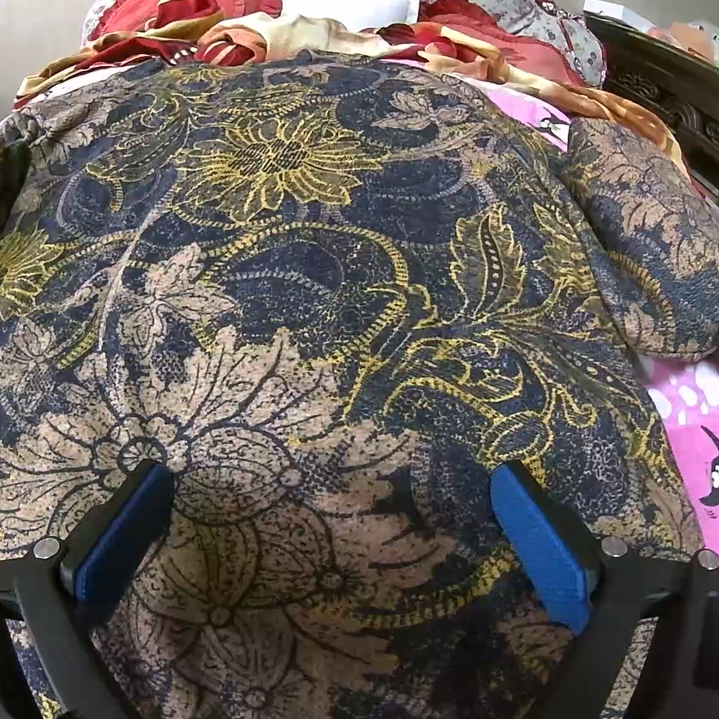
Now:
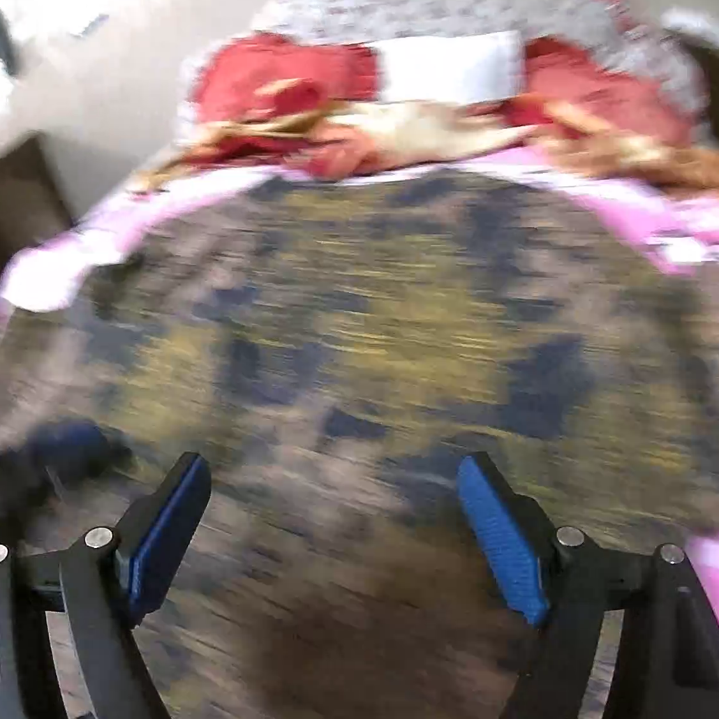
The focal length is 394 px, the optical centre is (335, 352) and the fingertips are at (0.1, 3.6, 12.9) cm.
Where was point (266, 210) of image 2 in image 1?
[137, 83]
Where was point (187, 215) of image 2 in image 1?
[60, 98]
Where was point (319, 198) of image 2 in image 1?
[192, 70]
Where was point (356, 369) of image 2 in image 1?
[205, 182]
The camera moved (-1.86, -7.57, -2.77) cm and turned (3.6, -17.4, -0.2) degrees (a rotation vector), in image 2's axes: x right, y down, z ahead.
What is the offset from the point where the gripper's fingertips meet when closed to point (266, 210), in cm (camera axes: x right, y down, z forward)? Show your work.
Match in image 1: (137, 83)
Lens distortion: too large to triangulate
Depth by eye ≈ 28.5 cm
Right of the camera ≈ -5.3 cm
Down from the camera ≈ -10.9 cm
Offset = (right, down, depth) - fingertips = (-5.3, -10.9, 28.5) - (0.1, 3.6, 12.9) = (-5.4, -14.5, 15.6) cm
Between the fingers? no
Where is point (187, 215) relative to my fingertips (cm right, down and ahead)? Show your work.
Match in image 1: (60, 98)
Lens distortion: too large to triangulate
Depth by eye ≈ 30.8 cm
Right of the camera ≈ -12.7 cm
Down from the camera ≈ -11.8 cm
Offset = (right, down, depth) - fingertips = (-12.7, -11.8, 30.8) - (0.1, 3.6, 12.9) = (-12.8, -15.4, 17.9) cm
Between the fingers? no
